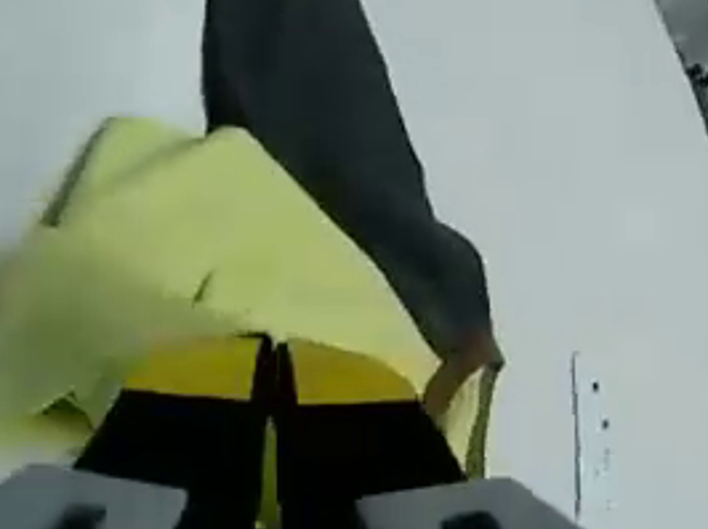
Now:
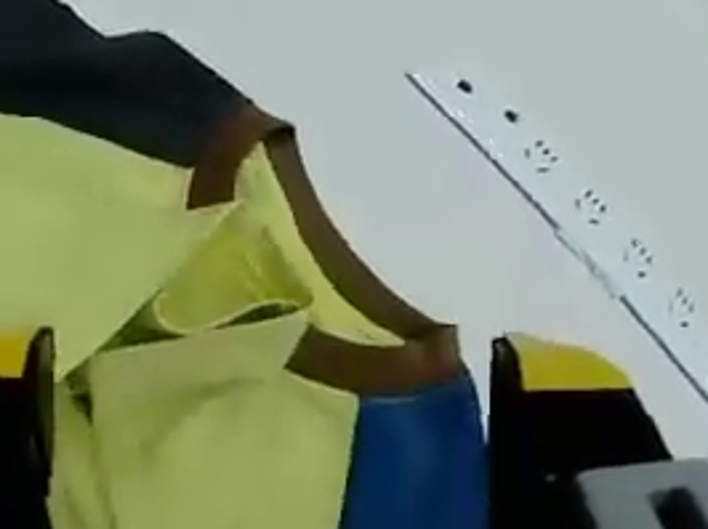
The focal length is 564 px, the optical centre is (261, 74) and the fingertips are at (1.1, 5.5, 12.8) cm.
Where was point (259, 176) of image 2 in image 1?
[471, 392]
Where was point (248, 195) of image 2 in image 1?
[460, 402]
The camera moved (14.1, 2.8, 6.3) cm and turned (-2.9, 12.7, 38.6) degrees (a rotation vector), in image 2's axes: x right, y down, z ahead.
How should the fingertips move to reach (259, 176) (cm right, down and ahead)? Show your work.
Match in image 1: (471, 392)
Lens distortion: too large to triangulate
Depth by eye ~ 23.2 cm
Right of the camera = (x - centre x) * depth / focal length = (259 - 261) * 23.2 / 564 = -0.1 cm
Down from the camera = (y - centre y) * depth / focal length = (176 - 74) * 23.2 / 564 = 4.2 cm
From the fingertips = (right, down, depth) - fingertips = (-0.1, 4.2, 23.2) - (1.1, 5.5, 12.8) = (-1.2, -1.3, 10.4) cm
Between the fingers? no
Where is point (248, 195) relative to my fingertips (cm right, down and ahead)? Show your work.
Match in image 1: (460, 402)
Lens distortion: too large to triangulate
Depth by eye ~ 22.4 cm
Right of the camera = (x - centre x) * depth / focal length = (248 - 261) * 22.4 / 564 = -0.5 cm
Down from the camera = (y - centre y) * depth / focal length = (195 - 74) * 22.4 / 564 = 4.8 cm
From the fingertips = (right, down, depth) - fingertips = (-0.5, 4.8, 22.4) - (1.1, 5.5, 12.8) = (-1.6, -0.7, 9.6) cm
Between the fingers? no
